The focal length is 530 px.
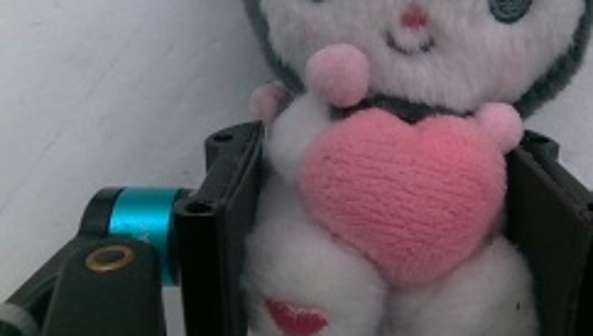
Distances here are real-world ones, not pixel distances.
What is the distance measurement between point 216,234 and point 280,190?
0.049ft

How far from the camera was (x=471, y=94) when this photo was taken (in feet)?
0.238

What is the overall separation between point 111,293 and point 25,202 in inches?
3.01

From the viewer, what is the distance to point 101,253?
0.230ft

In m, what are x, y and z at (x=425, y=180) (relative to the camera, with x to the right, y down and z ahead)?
(0.017, 0.002, 0.068)

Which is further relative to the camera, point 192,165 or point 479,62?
point 192,165

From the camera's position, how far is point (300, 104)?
77 mm

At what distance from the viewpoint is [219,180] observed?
0.254 ft

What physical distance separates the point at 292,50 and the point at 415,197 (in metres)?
0.027

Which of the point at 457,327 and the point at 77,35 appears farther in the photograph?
the point at 77,35

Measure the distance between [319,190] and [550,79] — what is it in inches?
1.49

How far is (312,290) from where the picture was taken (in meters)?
0.074

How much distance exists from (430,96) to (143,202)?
0.045m

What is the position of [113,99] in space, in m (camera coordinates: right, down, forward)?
(-0.043, -0.016, 0.128)

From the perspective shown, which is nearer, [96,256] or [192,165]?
[96,256]

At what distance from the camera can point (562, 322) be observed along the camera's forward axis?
7.1cm

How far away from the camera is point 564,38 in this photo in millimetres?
82

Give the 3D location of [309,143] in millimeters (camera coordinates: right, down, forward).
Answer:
(2, -4, 74)

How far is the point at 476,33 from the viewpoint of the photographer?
0.261 ft

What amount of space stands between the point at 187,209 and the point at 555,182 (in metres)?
0.051

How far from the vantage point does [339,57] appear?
70 mm
